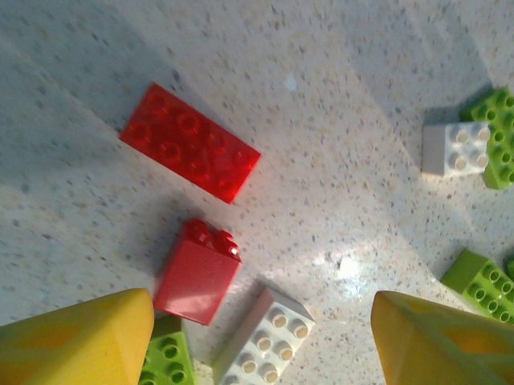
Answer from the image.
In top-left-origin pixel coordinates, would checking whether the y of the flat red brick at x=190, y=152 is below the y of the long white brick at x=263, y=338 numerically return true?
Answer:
yes
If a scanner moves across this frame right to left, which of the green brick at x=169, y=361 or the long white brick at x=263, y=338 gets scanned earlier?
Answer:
the long white brick
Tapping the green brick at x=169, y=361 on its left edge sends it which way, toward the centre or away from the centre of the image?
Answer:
toward the centre
